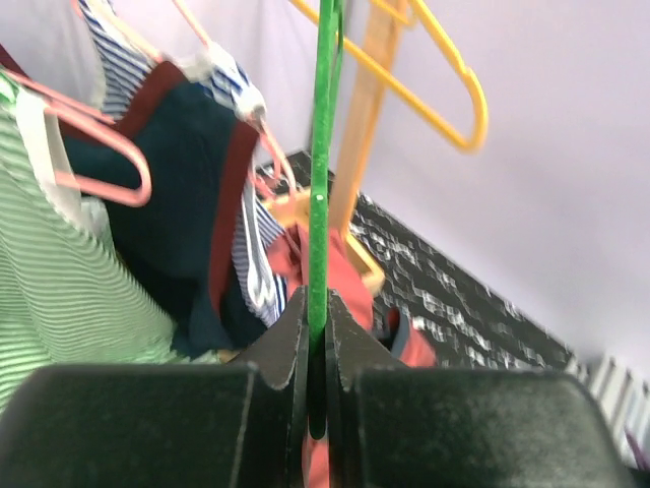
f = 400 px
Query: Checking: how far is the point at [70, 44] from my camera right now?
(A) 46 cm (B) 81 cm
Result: A
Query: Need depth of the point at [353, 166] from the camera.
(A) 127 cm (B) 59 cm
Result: B
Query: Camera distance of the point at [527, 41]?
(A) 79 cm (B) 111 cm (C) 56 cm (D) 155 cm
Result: C
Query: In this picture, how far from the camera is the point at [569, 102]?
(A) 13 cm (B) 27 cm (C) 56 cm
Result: C
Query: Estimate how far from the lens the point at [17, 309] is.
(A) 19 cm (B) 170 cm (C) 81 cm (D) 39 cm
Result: D
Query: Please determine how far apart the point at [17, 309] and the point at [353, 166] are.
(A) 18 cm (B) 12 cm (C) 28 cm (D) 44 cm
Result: D
